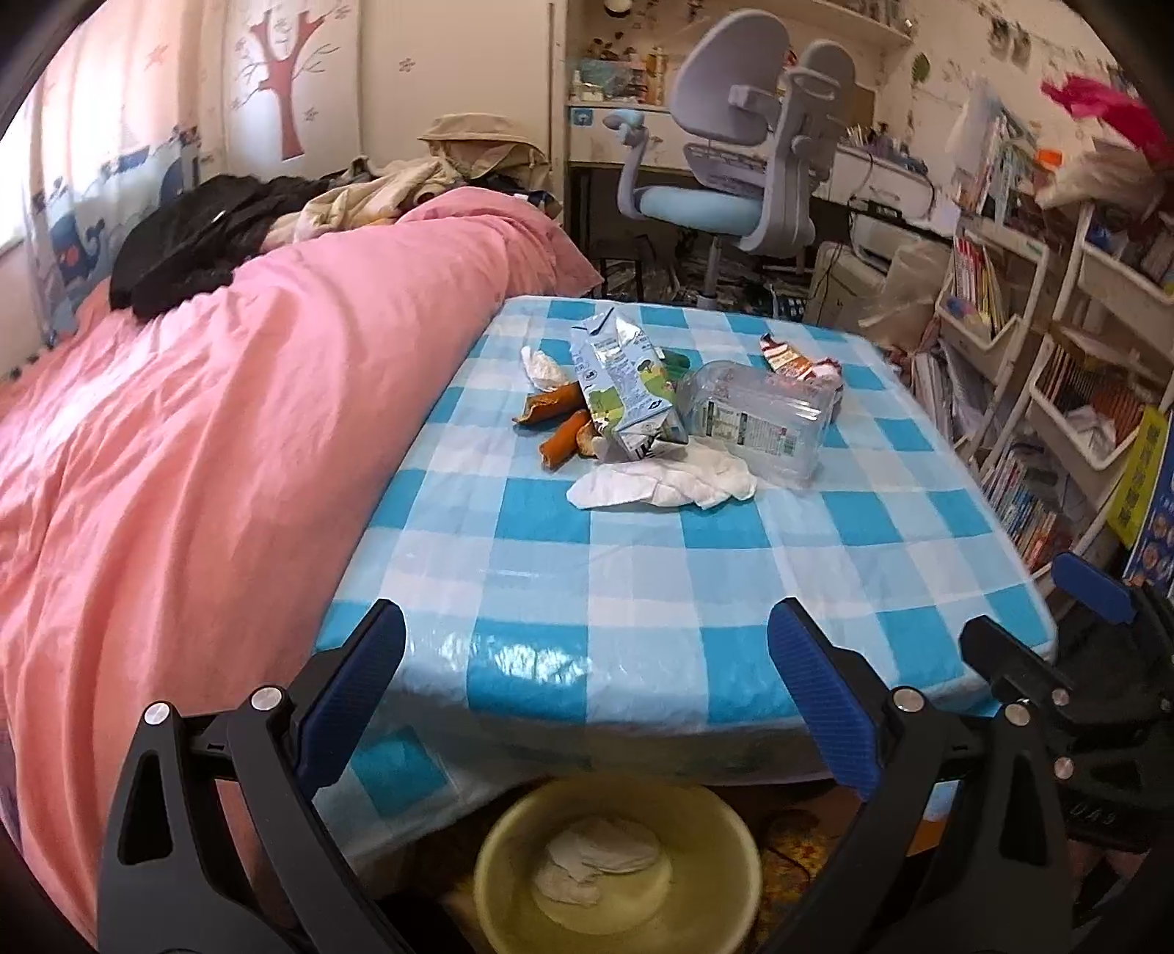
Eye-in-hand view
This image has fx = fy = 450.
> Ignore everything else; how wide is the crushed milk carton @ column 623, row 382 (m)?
Roughly 0.063 m.
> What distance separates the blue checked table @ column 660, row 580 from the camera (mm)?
It's about 244 mm away.
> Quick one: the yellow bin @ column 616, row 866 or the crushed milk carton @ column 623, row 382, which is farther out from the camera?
The yellow bin is farther.
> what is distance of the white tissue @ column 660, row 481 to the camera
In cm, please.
Maybe 29.1 cm.
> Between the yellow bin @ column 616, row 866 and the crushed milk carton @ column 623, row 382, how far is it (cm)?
Approximately 51.9 cm.
